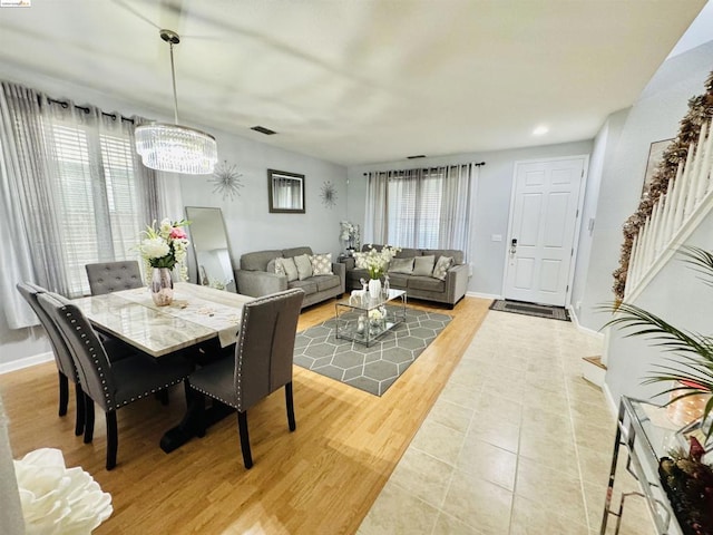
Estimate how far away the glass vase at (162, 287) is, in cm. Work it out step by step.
Opposite edges: (161, 267), (161, 306)
Actual size: about 27.6 cm
Size in pixels = 306 - 267 = 39 px
Focal length: about 300 px
Depth = focal length * actual size / size in pixels = 300 * 27.6 / 39 = 212.3 cm
